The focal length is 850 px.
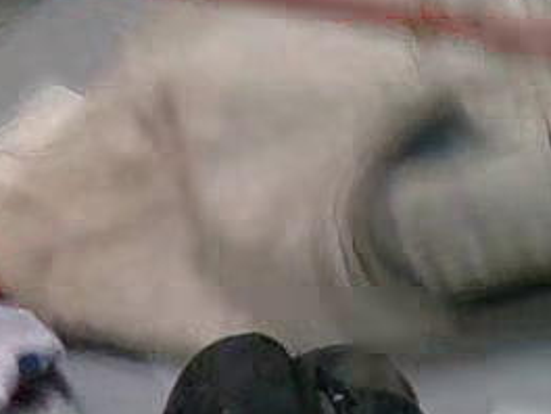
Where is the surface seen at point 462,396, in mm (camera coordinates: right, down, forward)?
(46, 47, 209)

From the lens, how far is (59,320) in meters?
0.319

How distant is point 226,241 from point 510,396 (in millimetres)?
99

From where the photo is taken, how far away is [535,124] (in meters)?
0.204

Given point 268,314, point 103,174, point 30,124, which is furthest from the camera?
point 30,124

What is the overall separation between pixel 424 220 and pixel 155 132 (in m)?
0.155

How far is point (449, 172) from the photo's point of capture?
0.689 ft

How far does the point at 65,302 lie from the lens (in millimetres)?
319

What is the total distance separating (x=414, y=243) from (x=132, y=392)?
11.9cm

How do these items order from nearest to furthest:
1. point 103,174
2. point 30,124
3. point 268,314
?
1. point 268,314
2. point 103,174
3. point 30,124

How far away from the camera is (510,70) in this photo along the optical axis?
0.873 feet

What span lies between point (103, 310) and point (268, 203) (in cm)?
9.2

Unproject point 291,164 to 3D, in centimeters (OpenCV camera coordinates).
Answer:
(0.4, -1.2, 25.0)

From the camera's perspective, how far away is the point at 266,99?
11.12 inches

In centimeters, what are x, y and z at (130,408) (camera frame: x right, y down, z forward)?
(-4.8, 6.6, 26.9)

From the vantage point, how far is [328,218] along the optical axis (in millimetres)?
224

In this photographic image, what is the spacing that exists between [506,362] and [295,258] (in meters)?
0.061

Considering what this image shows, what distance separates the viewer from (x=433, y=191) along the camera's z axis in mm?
209

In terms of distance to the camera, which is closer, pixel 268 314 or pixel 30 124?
pixel 268 314

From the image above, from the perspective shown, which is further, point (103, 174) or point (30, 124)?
point (30, 124)

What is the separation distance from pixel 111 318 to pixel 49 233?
7.9 cm

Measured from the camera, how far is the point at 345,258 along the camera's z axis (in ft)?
0.718
